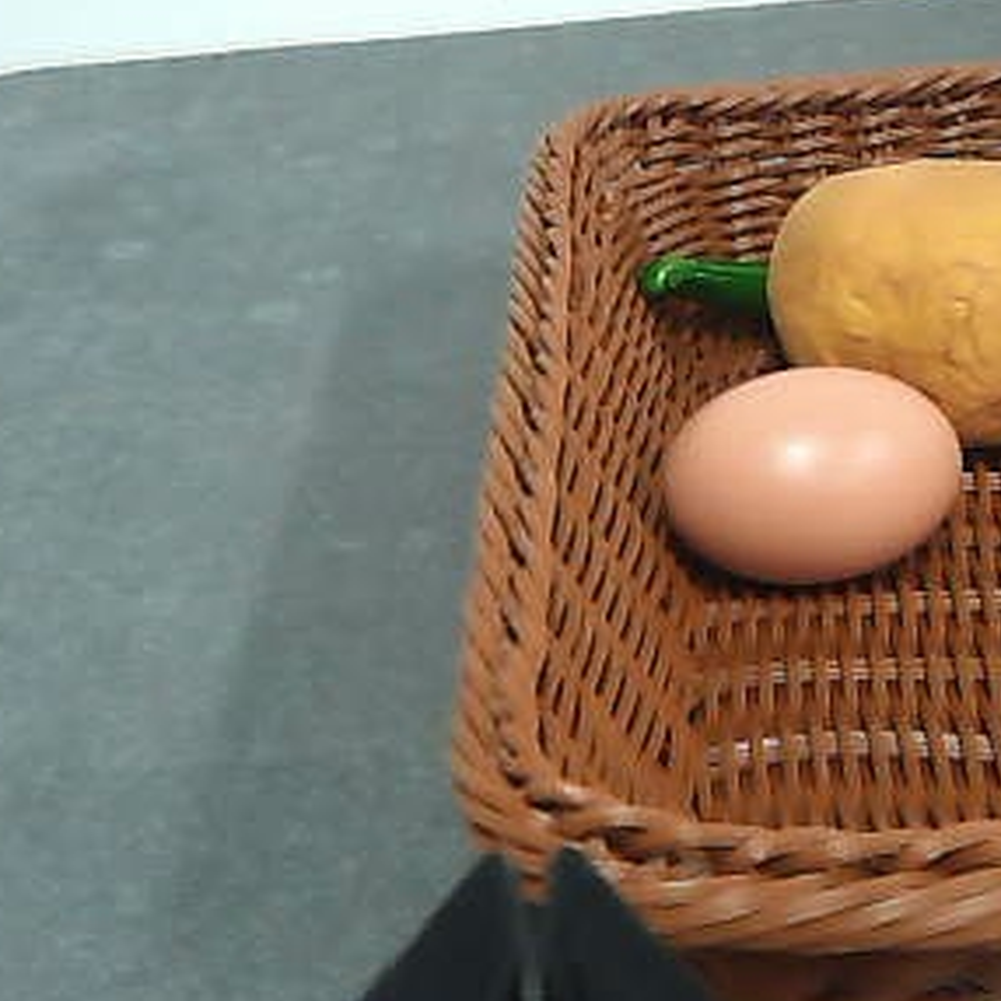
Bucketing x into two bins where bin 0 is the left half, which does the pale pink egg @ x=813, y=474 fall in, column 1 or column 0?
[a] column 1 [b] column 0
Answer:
a
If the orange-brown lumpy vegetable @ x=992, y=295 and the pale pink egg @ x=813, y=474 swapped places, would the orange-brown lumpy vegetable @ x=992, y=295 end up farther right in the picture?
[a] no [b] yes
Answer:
a
